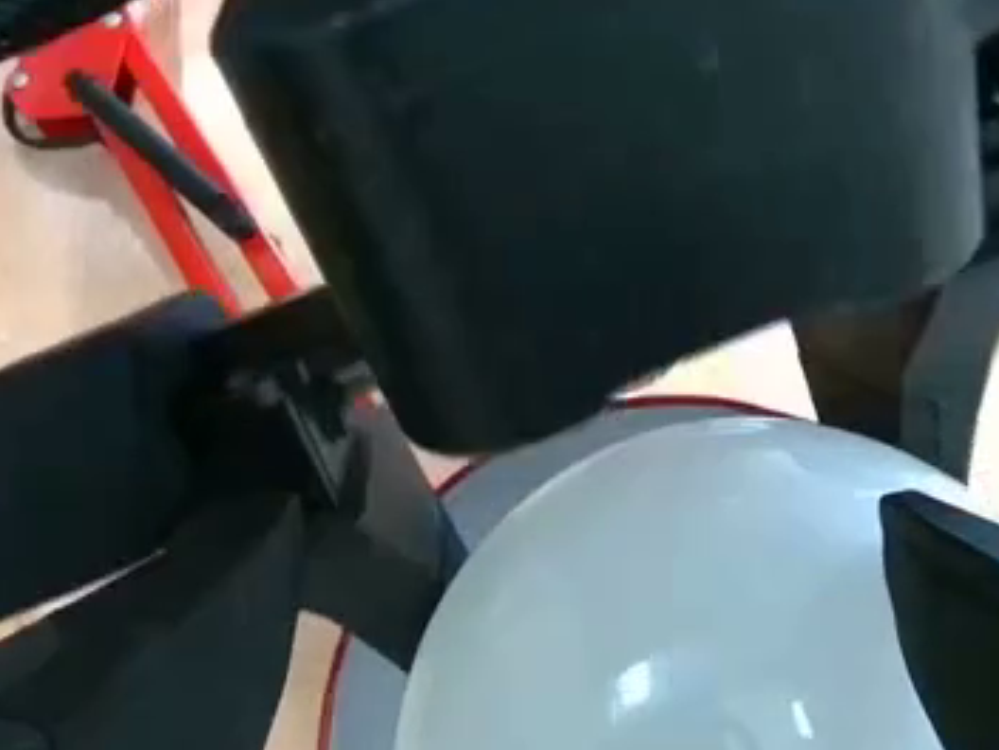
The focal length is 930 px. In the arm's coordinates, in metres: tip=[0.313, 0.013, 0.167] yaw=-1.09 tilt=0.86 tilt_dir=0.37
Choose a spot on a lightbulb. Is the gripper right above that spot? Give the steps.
Lightbulb: at (679, 643)
Going straight down, the gripper lands at: (624, 542)
Gap right in the image ≈ 0.011 m
Gap up in the image ≈ -0.007 m
Image right, in the arm's axes = (cos(yaw), sin(yaw)) = (cos(-1.09), sin(-1.09)) = (0.462, -0.887)
Image up, in the arm's axes = (-sin(yaw), cos(yaw)) = (0.887, 0.462)
Move = gap right * image right + gap up * image up = 0.011 * (0.462, -0.887) + (-0.007) * (0.887, 0.462) = (-0.001, -0.013) m
Goal = tip + move = (0.313, 0.013) + (-0.001, -0.013) = (0.312, 0.000) m
Length of the move = sqrt((-0.001)^2 + (-0.013)^2) = 0.013 m
Lined up (within 0.02 m)? 0.013 < 0.02, so yes
